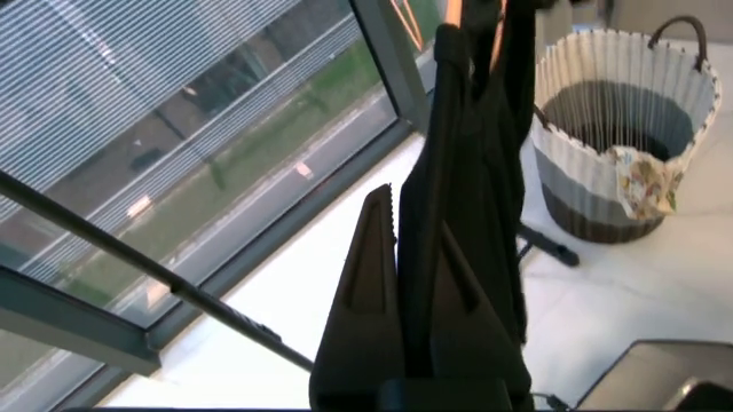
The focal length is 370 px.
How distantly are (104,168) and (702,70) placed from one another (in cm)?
157.4

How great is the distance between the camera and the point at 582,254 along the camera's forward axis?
1.111 metres

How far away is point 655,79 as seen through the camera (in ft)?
3.056

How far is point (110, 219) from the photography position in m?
1.222

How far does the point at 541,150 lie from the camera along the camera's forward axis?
38.51 inches

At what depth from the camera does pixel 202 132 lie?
4.130 ft

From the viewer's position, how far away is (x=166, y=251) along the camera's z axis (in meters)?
1.386

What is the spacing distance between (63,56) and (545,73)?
1303 millimetres

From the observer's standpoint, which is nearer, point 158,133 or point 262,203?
point 158,133

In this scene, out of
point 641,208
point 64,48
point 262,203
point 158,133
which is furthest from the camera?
point 262,203

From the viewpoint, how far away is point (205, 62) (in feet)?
3.823

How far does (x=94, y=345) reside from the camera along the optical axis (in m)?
1.220

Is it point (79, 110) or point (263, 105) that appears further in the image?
point (263, 105)

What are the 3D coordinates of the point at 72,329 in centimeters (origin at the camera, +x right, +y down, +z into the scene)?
(-92.6, 38.2, 118.4)

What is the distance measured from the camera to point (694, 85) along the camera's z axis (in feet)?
2.701

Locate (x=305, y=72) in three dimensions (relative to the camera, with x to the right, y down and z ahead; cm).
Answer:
(-21.2, -50.4, 137.0)

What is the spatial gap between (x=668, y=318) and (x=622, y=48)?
2.324ft

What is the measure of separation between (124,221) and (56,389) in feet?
2.366

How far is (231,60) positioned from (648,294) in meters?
1.404

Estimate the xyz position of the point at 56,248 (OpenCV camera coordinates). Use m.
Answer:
(-0.968, 0.124, 1.172)

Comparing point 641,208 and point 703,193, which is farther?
point 703,193

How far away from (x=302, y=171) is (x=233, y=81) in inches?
18.09

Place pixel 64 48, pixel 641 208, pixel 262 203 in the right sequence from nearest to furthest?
1. pixel 641 208
2. pixel 64 48
3. pixel 262 203
